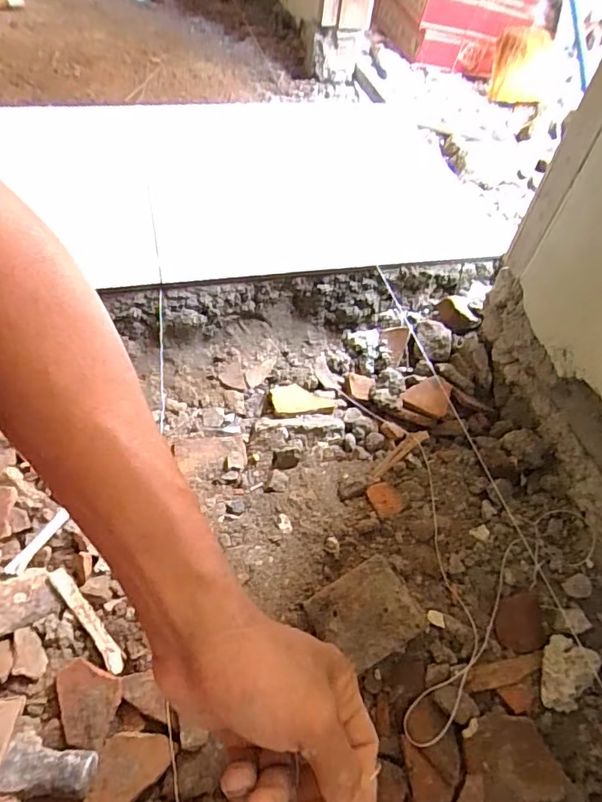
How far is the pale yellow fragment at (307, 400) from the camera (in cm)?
65.0
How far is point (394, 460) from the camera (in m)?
0.60
